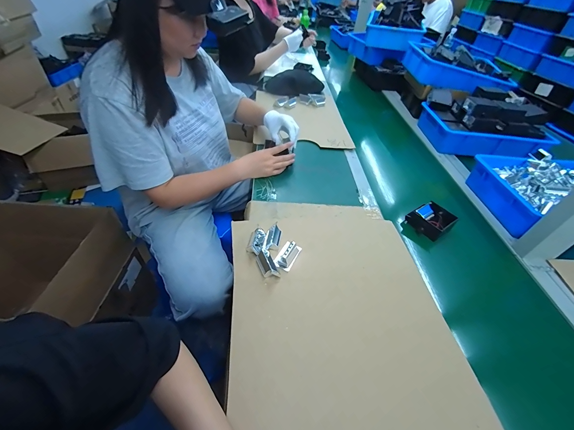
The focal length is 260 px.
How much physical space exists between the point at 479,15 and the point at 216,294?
225.5cm

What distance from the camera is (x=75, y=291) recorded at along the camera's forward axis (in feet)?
2.47

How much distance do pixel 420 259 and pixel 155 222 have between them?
3.329 feet

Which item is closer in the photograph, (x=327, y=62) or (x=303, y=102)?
(x=303, y=102)

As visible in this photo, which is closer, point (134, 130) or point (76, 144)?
point (134, 130)

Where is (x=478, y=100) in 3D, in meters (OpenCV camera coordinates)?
(0.680, -0.406, 0.934)

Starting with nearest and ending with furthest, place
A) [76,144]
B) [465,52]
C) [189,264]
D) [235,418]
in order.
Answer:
[235,418], [189,264], [465,52], [76,144]

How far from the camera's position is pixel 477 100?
3.080ft

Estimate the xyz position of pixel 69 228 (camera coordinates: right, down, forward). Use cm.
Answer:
(-92.9, 5.6, 112.8)

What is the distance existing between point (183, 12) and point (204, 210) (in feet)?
1.72

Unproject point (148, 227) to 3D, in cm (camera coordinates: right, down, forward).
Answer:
(-41.5, 3.8, 78.9)

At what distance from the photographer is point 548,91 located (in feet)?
4.17

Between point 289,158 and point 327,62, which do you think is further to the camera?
point 327,62

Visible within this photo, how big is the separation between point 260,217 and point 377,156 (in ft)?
3.56

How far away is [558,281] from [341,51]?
1.99 m

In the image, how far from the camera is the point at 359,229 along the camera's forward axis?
25.44 inches

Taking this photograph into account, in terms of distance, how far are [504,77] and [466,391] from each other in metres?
1.24

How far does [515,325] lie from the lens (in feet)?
2.59

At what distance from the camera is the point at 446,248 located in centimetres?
101.7

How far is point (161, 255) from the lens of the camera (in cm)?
73.2

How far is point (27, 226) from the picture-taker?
1039mm

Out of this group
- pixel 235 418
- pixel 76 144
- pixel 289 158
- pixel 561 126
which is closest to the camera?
pixel 235 418

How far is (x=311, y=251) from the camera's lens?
22.30 inches
